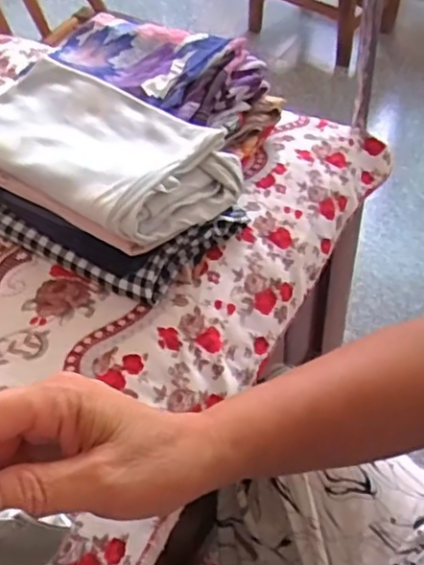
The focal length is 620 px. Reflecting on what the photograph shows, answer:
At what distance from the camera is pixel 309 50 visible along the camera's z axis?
167.8cm

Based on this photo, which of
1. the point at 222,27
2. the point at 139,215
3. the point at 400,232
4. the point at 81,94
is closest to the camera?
the point at 139,215

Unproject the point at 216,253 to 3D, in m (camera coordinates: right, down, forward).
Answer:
(0.004, -0.028, 0.613)

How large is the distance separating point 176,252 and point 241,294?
74mm

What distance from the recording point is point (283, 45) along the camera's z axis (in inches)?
66.22

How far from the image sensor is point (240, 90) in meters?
0.68

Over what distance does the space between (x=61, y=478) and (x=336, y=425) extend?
5.71 inches

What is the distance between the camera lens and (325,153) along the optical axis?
71.1 centimetres

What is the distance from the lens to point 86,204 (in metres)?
0.54

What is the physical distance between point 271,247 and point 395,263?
2.175 feet

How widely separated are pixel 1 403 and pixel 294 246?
1.430 ft

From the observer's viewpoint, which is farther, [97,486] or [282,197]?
[282,197]

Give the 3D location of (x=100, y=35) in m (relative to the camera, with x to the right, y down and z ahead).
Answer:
(-0.138, -0.306, 0.762)

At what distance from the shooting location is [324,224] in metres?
0.67

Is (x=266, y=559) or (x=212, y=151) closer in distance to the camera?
(x=212, y=151)

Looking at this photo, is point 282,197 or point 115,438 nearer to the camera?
point 115,438

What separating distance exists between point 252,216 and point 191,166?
0.11 metres

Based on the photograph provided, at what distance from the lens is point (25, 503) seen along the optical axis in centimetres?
24.1

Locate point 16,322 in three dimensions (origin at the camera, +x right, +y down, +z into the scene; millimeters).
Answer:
(-180, 37, 570)

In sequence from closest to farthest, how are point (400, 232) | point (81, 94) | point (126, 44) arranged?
point (81, 94) → point (126, 44) → point (400, 232)

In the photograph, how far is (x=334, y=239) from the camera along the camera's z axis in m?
0.68

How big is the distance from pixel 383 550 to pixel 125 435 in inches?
15.52

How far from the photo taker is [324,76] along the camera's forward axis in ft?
5.28
